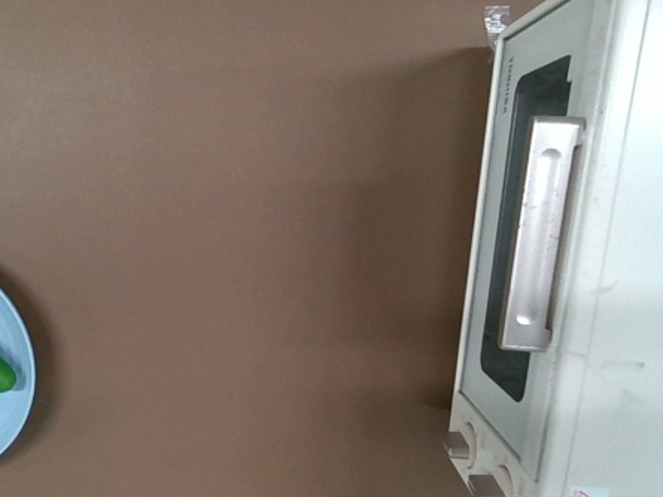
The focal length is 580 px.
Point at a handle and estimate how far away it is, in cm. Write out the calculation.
Location: (540, 231)
Edges: (523, 352), (558, 116)
Size in pixels = √((558 - 523)² + (352 - 116)²) = 239 px
Actual size ≈ 13.4 cm
Distance = focal length × actual size / size in pixels = 580 × 13.4 / 239 = 32.5 cm
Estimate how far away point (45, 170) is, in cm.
50.0
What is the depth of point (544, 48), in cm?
37.1
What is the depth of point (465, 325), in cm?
49.5
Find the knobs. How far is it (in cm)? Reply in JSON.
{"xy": [487, 488], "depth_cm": 39.3}
